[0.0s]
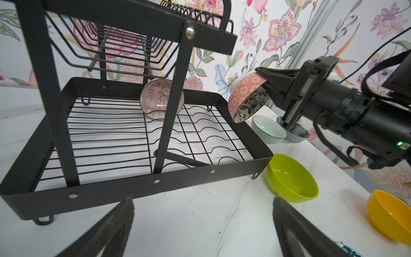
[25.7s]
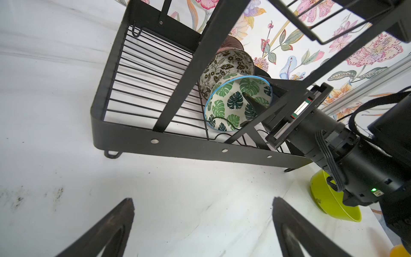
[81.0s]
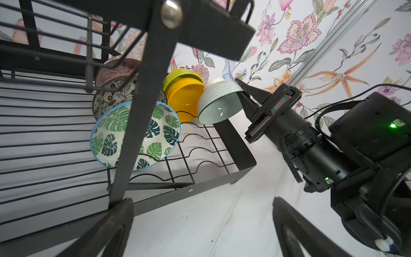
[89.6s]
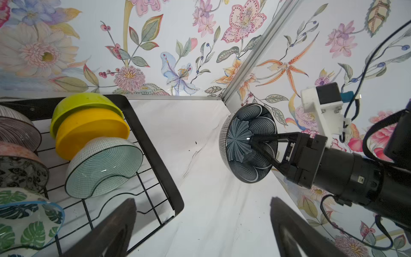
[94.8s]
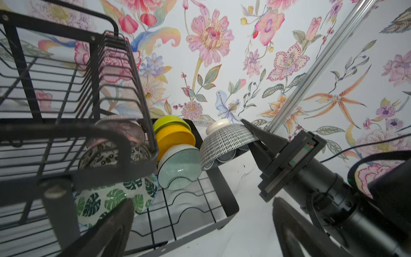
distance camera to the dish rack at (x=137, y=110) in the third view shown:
7.7 cm.
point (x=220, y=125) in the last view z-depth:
24.0 cm.
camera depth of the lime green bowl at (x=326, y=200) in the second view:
31.6 cm.
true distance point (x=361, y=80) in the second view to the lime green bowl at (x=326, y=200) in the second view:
62.7 cm.
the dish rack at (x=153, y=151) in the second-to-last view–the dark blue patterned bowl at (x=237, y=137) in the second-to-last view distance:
17.9 cm.
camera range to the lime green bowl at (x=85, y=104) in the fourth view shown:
24.0 cm.
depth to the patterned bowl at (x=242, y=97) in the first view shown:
25.7 cm.
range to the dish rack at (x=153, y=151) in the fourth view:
30.9 cm.
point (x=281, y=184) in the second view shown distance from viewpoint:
31.9 cm.
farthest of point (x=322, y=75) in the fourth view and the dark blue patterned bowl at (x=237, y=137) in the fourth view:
Point (x=322, y=75) in the fourth view.
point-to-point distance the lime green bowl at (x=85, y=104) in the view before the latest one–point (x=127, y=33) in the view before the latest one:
22.7 cm.
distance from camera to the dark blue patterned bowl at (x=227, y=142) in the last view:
20.7 cm.
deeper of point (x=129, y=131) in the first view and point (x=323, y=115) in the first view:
Point (x=129, y=131) in the first view.
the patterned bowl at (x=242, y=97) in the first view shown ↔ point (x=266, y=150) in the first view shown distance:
15.1 cm.
